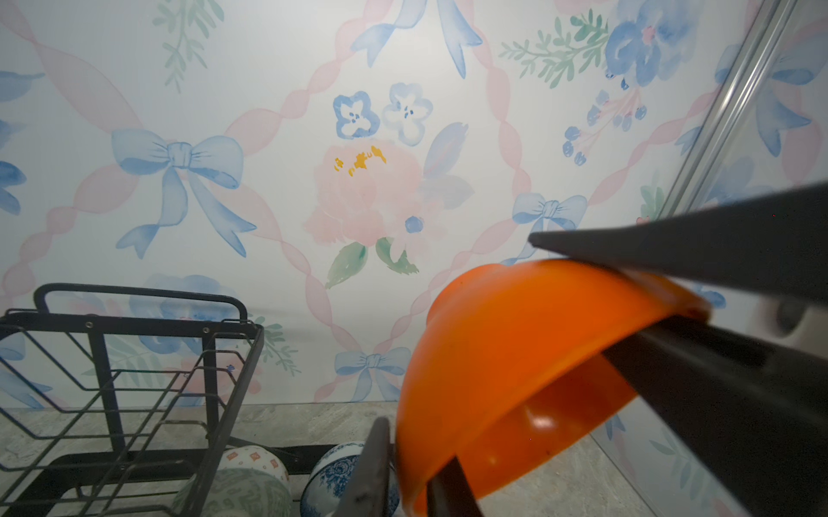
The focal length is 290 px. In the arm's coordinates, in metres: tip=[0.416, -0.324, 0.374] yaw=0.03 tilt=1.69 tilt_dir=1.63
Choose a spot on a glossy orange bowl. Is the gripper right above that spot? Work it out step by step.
Glossy orange bowl: pixel (516, 358)
Going straight down, the gripper lands at: (405, 433)
Error right in the image ≈ 0.015 m
Error up in the image ≈ -0.019 m, after correcting for the viewing angle (in raw pixels, the point is above the landing spot)
Image right, in the arm's axes = (cos(yaw), sin(yaw)) = (cos(0.03), sin(0.03)) = (1.000, 0.030)
Image up, in the arm's axes = (-sin(yaw), cos(yaw)) = (-0.030, 1.000)
Move = error right · image right + error up · image up = 0.015 · (1.000, 0.030) + (-0.019) · (-0.030, 1.000) = (0.016, -0.019) m
Goal = tip + move = (0.416, -0.324) + (0.016, -0.019) = (0.432, -0.343) m
Distance to move = √(0.016² + (-0.019)²) = 0.025 m
Lined up (within 0.02 m)? 0.025 ≥ 0.02, so no
